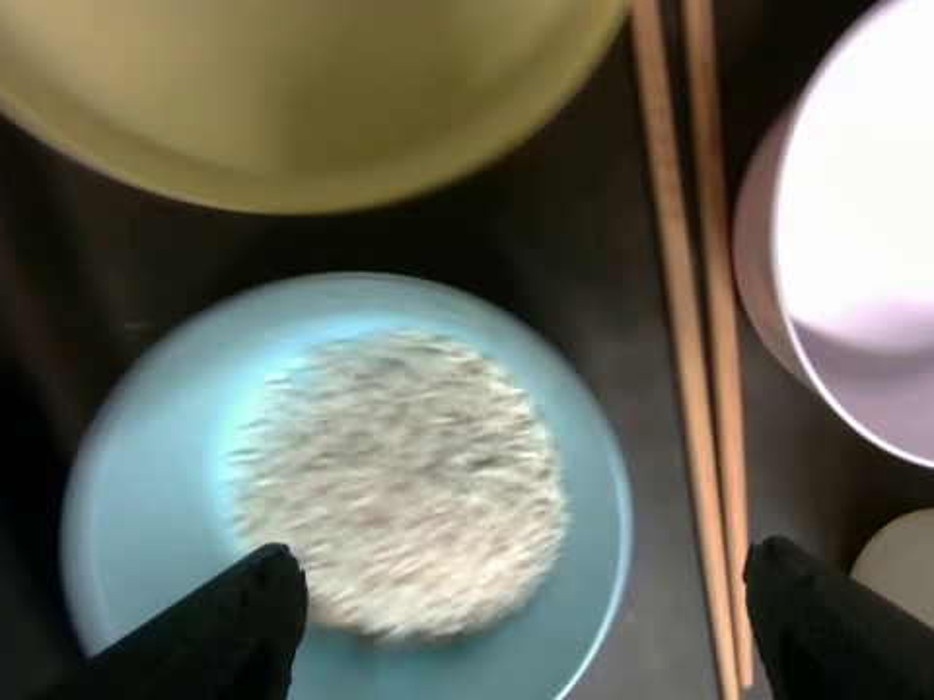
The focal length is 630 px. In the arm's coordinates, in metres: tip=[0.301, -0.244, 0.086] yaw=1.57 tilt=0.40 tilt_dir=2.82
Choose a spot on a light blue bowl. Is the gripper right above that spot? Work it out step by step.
Light blue bowl: pixel (148, 541)
Going straight down, the gripper lands at: (474, 445)
Gap right in the image: about -0.084 m
Gap up in the image: about -0.021 m
Image right, in the arm's axes = (cos(yaw), sin(yaw)) = (cos(1.57), sin(1.57)) = (0.001, 1.000)
Image up, in the arm's axes = (-sin(yaw), cos(yaw)) = (-1.000, 0.001)
Move = gap right * image right + gap up * image up = -0.084 * (0.001, 1.000) + (-0.021) * (-1.000, 0.001) = (0.021, -0.084) m
Goal = tip + move = (0.301, -0.244) + (0.021, -0.084) = (0.322, -0.328) m
Distance to move = sqrt(0.021^2 + (-0.084)^2) = 0.087 m
Lined up (within 0.02 m)? 0.087 >= 0.02, so no
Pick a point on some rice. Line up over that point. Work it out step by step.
Rice: pixel (399, 465)
Going straight down, the gripper lands at: (474, 445)
Gap right in the image: about -0.021 m
Gap up in the image: about -0.005 m
Image right, in the arm's axes = (cos(yaw), sin(yaw)) = (cos(1.57), sin(1.57)) = (0.001, 1.000)
Image up, in the arm's axes = (-sin(yaw), cos(yaw)) = (-1.000, 0.001)
Move = gap right * image right + gap up * image up = -0.021 * (0.001, 1.000) + (-0.005) * (-1.000, 0.001) = (0.005, -0.021) m
Goal = tip + move = (0.301, -0.244) + (0.005, -0.021) = (0.306, -0.265) m
Distance to move = sqrt(0.005^2 + (-0.021)^2) = 0.022 m
Lined up before moving (within 0.02 m)? 0.022 >= 0.02, so no
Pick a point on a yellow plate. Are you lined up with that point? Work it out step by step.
Yellow plate: pixel (251, 105)
Going straight down, the gripper lands at: (474, 445)
Gap right in the image: about -0.060 m
Gap up in the image: about 0.093 m
Image right, in the arm's axes = (cos(yaw), sin(yaw)) = (cos(1.57), sin(1.57)) = (0.001, 1.000)
Image up, in the arm's axes = (-sin(yaw), cos(yaw)) = (-1.000, 0.001)
Move = gap right * image right + gap up * image up = -0.060 * (0.001, 1.000) + 0.093 * (-1.000, 0.001) = (-0.093, -0.060) m
Goal = tip + move = (0.301, -0.244) + (-0.093, -0.060) = (0.208, -0.304) m
Distance to move = sqrt((-0.093)^2 + (-0.060)^2) = 0.111 m
Lined up (within 0.02 m)? 0.111 >= 0.02, so no
